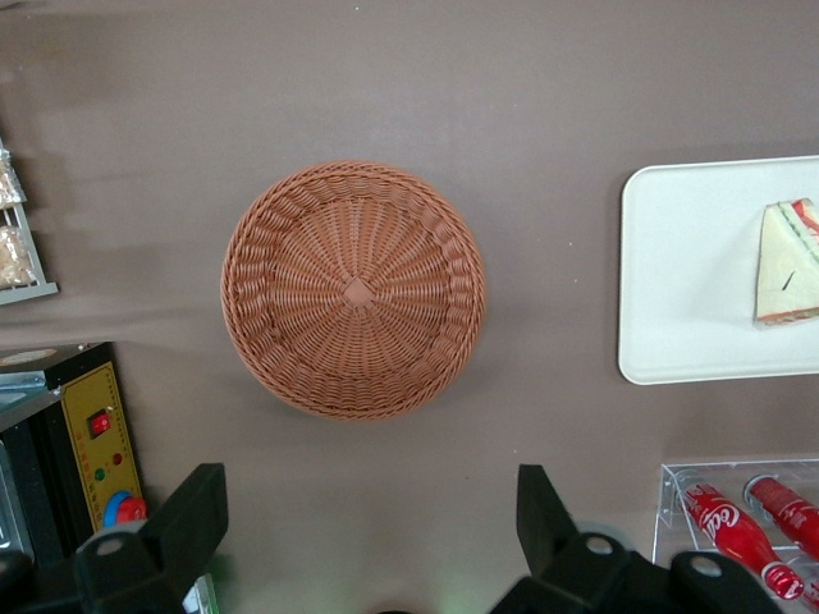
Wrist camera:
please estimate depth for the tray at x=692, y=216 584 mm.
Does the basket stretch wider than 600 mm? No.
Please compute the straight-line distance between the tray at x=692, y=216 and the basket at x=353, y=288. 410 mm.
